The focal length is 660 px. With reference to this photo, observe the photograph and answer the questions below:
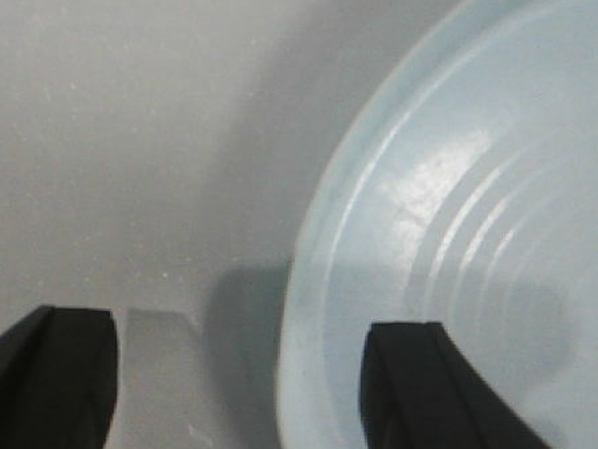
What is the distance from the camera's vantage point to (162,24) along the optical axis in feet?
0.450

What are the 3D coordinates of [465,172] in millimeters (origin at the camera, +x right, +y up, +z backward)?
(40, 13, -161)

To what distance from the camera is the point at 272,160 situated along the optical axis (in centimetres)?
14.9

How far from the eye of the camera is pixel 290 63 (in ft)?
0.475

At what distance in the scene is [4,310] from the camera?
0.145 m

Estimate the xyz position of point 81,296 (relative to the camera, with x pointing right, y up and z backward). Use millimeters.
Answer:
(-50, -17, -148)

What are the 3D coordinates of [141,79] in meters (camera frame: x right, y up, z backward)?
(-0.034, 0.031, -0.139)

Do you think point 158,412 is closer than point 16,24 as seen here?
No

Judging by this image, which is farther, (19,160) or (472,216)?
(472,216)

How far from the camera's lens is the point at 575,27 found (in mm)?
159

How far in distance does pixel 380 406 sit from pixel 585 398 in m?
0.107

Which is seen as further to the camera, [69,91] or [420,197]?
[420,197]

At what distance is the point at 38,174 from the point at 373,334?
8.0 centimetres

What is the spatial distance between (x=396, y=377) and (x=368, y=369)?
0.014 m

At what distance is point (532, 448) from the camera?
8.4 centimetres

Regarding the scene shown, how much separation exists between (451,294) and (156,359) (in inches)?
2.93

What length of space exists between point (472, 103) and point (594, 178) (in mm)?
39

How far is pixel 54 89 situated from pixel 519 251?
0.117m

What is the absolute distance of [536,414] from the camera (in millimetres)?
183

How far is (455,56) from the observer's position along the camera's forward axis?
0.153 metres

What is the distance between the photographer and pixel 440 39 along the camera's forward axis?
0.150 meters
